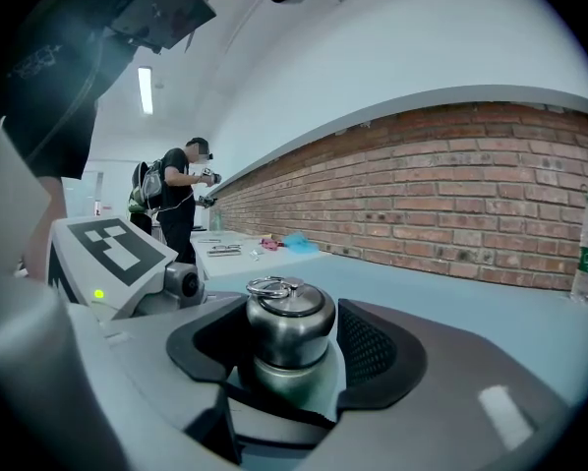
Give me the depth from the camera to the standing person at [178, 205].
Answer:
Roughly 95.5 centimeters.
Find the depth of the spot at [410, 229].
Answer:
Roughly 48.7 centimeters.
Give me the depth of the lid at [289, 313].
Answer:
Roughly 7.0 centimeters.
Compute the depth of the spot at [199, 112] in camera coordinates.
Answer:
Roughly 223.6 centimeters.
